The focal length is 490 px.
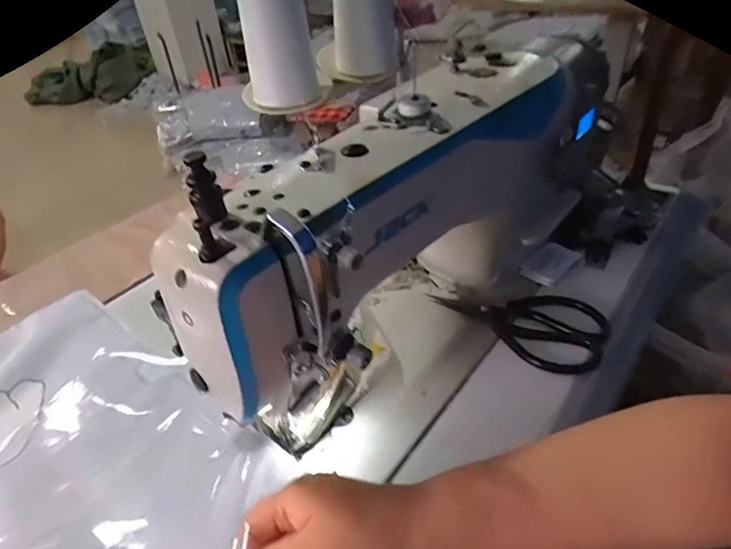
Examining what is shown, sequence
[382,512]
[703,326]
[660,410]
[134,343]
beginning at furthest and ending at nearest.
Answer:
[703,326] → [134,343] → [660,410] → [382,512]

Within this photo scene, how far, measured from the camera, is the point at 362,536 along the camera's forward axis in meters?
0.277

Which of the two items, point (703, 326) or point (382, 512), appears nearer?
point (382, 512)

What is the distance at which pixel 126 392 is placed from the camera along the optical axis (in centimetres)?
46.7

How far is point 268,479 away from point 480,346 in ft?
0.798

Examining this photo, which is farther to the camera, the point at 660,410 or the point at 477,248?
the point at 477,248

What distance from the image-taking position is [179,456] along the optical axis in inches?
16.18

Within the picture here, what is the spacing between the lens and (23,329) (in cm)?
52.7

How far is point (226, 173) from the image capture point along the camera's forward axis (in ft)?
7.615

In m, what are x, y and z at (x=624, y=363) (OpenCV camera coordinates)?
(0.350, 0.120, 0.666)

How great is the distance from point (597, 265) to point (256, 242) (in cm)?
45.9

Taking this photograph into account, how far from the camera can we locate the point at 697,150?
0.893m

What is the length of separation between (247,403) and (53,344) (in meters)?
0.317

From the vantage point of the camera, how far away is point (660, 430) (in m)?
0.323

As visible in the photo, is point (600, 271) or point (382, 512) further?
point (600, 271)

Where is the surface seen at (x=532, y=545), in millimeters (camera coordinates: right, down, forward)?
(104, 168, 305)

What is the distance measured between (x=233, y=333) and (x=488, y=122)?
28.4 centimetres

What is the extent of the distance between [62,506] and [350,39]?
64.6 centimetres

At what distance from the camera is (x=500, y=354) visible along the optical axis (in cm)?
49.0

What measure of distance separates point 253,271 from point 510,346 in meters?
0.307

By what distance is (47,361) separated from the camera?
494 millimetres

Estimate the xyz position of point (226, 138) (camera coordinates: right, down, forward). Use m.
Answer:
(-0.733, -0.718, 2.600)

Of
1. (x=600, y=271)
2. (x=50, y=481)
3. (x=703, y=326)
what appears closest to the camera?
(x=50, y=481)
